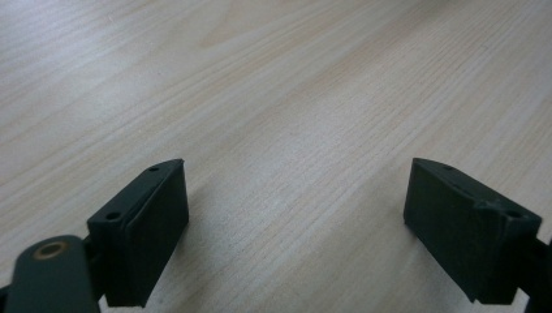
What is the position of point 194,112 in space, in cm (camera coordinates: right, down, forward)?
(-3.6, -2.0, 12.6)

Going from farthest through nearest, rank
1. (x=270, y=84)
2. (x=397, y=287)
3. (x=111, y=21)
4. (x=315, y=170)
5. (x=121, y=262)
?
(x=111, y=21), (x=270, y=84), (x=315, y=170), (x=397, y=287), (x=121, y=262)

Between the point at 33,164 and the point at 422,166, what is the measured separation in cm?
14.4

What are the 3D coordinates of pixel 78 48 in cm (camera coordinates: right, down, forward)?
(-10.2, -5.6, 14.5)

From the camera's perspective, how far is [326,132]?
12.1 centimetres

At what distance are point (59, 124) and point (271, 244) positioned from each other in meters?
0.106

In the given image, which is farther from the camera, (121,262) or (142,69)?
(142,69)

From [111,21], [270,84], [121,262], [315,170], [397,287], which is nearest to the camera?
[121,262]

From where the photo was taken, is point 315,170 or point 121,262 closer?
point 121,262

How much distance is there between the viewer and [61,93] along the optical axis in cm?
13.1

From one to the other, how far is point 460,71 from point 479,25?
4.2 cm

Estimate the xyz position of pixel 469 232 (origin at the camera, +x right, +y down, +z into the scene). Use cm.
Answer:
(4.6, 1.8, 6.7)

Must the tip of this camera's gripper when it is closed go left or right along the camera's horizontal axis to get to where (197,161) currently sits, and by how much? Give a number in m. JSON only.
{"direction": "left", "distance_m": 0.041}

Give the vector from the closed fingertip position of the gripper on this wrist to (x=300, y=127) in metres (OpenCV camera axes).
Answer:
(0.001, -0.020, 0.009)

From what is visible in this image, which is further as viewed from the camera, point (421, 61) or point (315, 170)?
point (421, 61)

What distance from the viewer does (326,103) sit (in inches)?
5.07

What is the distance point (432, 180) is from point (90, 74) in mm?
153

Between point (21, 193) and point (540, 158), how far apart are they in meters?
0.208

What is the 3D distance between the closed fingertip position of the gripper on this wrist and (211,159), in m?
0.036

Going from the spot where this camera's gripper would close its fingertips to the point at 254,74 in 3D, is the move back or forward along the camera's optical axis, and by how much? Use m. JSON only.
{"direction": "forward", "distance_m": 0.024}

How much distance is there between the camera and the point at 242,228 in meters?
0.101

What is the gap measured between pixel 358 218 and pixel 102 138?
0.109 m

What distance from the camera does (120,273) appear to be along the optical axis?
6.1 centimetres

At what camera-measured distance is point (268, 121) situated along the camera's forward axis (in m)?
0.124

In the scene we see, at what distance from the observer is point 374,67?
140 mm

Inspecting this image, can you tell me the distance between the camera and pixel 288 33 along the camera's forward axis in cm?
15.2

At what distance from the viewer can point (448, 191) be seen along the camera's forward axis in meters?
0.073
